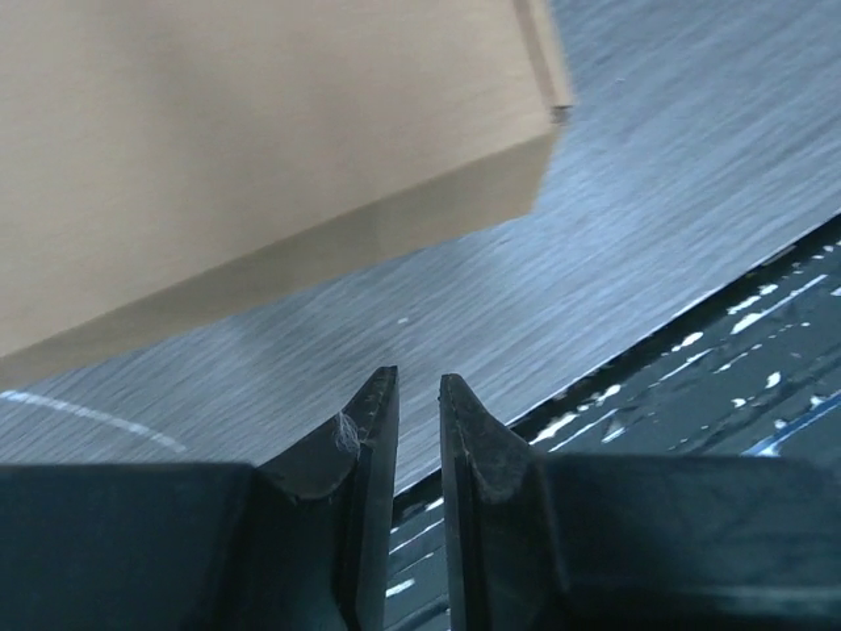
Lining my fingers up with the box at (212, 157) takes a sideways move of four centimetres to the left.
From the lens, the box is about eleven centimetres away.
